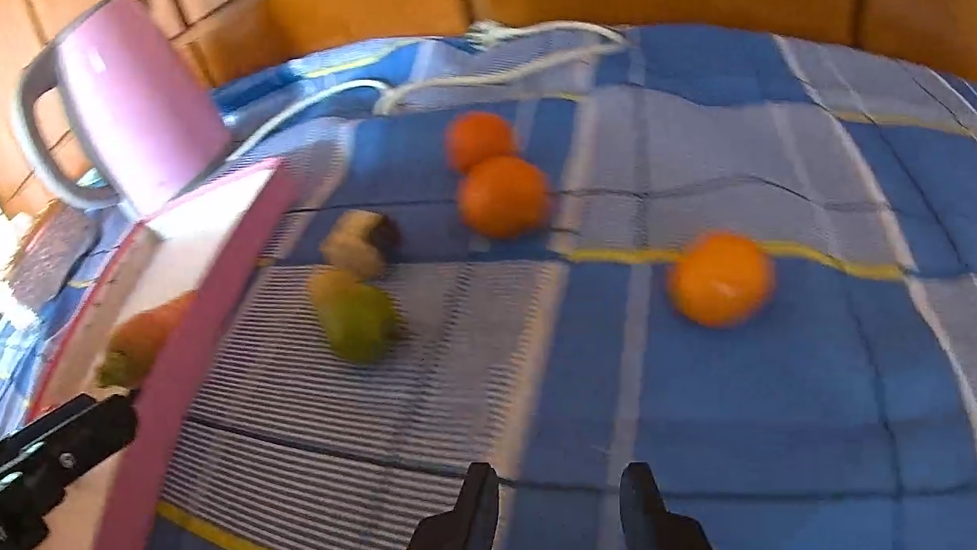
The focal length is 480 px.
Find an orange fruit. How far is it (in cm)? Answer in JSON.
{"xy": [500, 197], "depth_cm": 20.8}
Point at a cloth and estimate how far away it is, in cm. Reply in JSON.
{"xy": [953, 410], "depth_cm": 13.4}
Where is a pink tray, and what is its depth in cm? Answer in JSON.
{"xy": [205, 244], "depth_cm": 28.0}
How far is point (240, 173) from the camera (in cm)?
27.5
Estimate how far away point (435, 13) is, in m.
0.395
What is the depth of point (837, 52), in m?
0.322
